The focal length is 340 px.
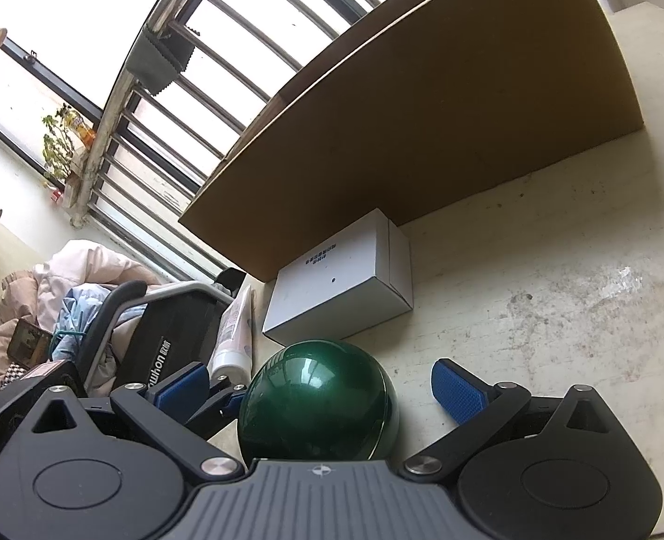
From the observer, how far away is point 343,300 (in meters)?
0.190

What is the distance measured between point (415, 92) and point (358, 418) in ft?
0.508

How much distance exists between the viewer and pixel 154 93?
73.6cm

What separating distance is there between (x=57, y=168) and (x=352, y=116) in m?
1.468

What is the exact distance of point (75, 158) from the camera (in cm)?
98.5

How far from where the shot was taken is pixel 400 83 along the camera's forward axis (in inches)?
6.31

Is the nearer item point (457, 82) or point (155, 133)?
point (457, 82)

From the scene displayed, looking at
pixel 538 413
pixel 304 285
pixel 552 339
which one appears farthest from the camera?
pixel 304 285

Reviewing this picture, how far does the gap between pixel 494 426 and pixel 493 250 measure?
12.2 centimetres

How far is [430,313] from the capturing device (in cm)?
17.9

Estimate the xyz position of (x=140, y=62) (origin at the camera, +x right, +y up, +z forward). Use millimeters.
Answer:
(-474, 526, 667)

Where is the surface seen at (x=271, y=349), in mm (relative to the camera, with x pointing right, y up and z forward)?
(-49, -64, 276)

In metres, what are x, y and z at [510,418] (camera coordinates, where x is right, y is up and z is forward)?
(0.043, -0.035, 0.070)

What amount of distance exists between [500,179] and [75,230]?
5.398ft

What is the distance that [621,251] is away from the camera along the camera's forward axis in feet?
0.368

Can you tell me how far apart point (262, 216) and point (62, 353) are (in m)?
0.356

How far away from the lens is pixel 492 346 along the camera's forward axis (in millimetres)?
139

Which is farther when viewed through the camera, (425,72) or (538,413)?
(425,72)

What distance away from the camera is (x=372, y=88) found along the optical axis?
0.167 m

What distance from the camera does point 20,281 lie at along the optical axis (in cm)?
46.0

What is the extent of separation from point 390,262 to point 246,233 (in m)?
0.152

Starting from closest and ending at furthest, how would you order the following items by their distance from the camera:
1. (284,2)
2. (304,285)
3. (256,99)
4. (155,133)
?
(304,285)
(284,2)
(256,99)
(155,133)
